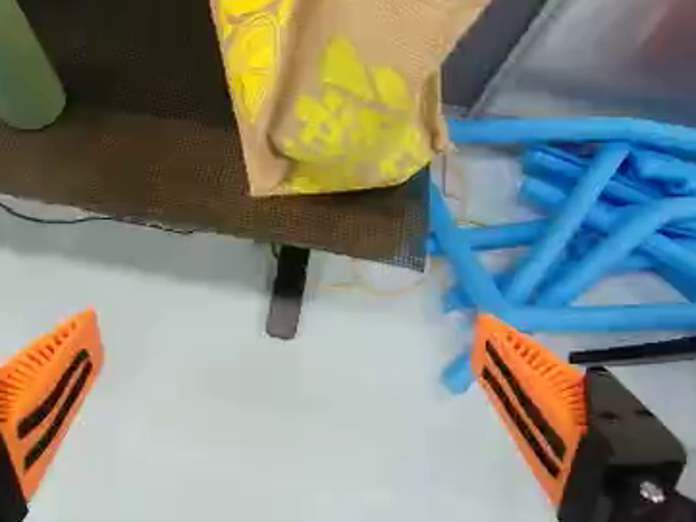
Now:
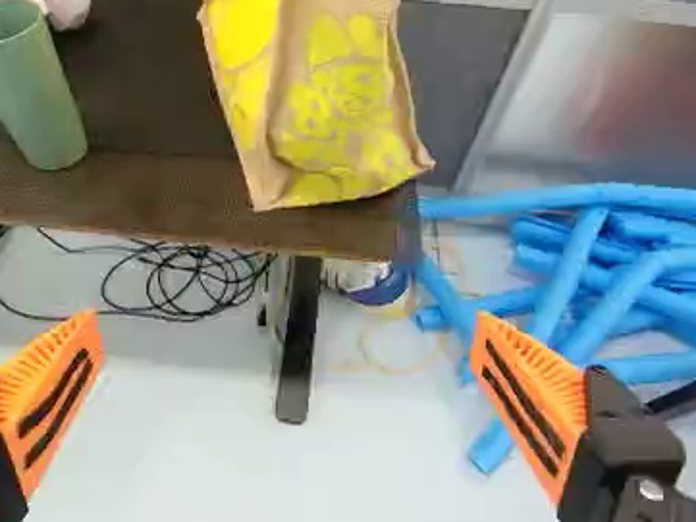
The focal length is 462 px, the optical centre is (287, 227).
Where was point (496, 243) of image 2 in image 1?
[506, 168]
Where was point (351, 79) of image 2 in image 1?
[369, 122]
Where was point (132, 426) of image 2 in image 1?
[131, 331]
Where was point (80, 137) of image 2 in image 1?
[57, 95]
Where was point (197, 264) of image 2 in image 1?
hidden
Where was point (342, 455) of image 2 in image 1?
[325, 368]
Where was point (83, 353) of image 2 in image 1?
on the gripper
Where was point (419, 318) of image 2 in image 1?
hidden
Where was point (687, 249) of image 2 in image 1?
out of view
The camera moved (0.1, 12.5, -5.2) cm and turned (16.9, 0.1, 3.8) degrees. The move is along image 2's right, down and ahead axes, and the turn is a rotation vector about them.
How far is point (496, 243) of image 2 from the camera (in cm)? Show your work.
In image 1: (506, 168)
Lens distortion: small
Corrected for the turn = (506, 168) rotated by (-16.9, -0.1, -3.8) degrees = (505, 291)
Disparity in y = 291 - 243 = 48 px
Pixels from centre = 291 - 227 = 64 px
Depth = (focal length × move down - pixels from centre × move ahead) / disparity = (462 × 12.5 - 64 × (-5.2)) / 48 = (5775 - (-332.8)) / 48 = 6107.8 / 48 = 127.2 cm
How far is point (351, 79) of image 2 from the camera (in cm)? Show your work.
In image 1: (369, 122)
Lens distortion: small
Corrected for the turn = (369, 122) rotated by (-16.9, -0.1, -3.8) degrees = (364, 255)
Disparity in y = 255 - 79 = 176 px
Pixels from centre = 255 - 227 = 28 px
Depth = (focal length × move down - pixels from centre × move ahead) / disparity = (462 × 12.5 - 28 × (-5.2)) / 176 = (5775 - (-145.6)) / 176 = 5920.6 / 176 = 33.6 cm
